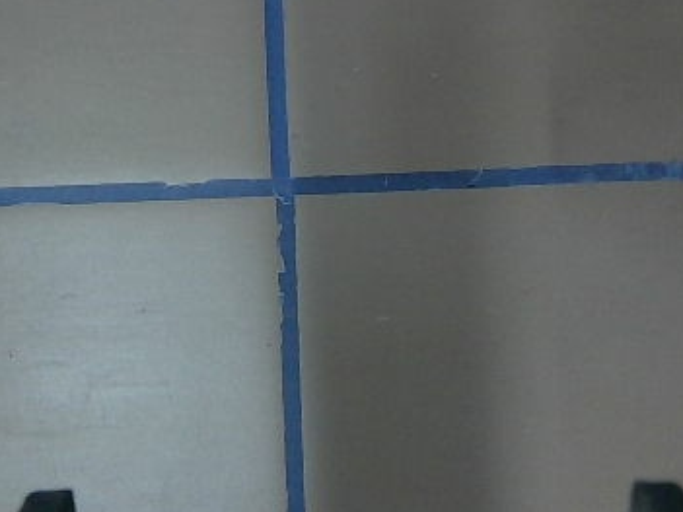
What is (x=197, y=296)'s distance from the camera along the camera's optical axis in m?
0.490

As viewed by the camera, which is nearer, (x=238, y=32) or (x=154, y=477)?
(x=238, y=32)

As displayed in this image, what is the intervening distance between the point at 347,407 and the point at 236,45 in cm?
20.7

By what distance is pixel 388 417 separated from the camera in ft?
1.668

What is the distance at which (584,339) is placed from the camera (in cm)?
51.0

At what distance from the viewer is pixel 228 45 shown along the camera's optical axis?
47.0 cm

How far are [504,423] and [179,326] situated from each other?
18.7 centimetres

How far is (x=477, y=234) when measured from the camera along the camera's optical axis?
0.496 metres

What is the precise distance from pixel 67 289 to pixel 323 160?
156 mm

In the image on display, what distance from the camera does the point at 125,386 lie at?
1.624 ft

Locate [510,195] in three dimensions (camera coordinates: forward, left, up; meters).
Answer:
(0.494, -0.091, 0.033)

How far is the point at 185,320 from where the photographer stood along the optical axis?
492 millimetres

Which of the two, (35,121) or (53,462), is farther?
(53,462)

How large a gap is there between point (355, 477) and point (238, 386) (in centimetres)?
8.3

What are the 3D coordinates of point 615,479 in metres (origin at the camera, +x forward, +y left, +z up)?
(0.524, -0.151, -0.123)

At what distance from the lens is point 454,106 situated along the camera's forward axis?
1.588ft

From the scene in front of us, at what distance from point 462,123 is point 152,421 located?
235 millimetres

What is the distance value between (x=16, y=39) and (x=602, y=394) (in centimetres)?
37.2

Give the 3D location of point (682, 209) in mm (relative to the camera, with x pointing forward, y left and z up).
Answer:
(502, -185, 26)

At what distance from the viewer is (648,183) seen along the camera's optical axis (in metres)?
0.499
